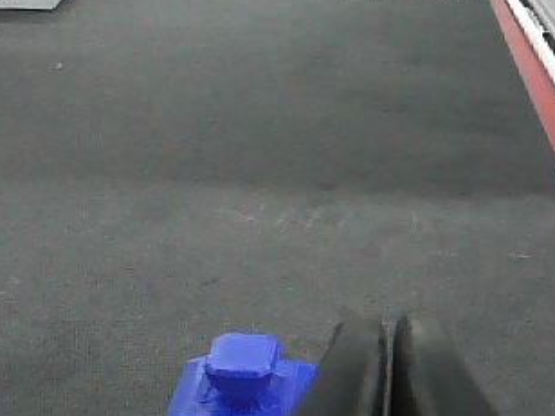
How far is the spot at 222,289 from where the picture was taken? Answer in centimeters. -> around 49.8 centimeters
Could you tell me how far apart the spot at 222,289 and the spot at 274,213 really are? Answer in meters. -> around 0.102 meters
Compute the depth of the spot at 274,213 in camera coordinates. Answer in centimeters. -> around 58.7 centimeters
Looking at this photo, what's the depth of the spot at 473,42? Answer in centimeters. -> around 100.8 centimeters
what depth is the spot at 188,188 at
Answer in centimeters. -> around 62.6 centimeters
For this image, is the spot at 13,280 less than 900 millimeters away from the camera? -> yes
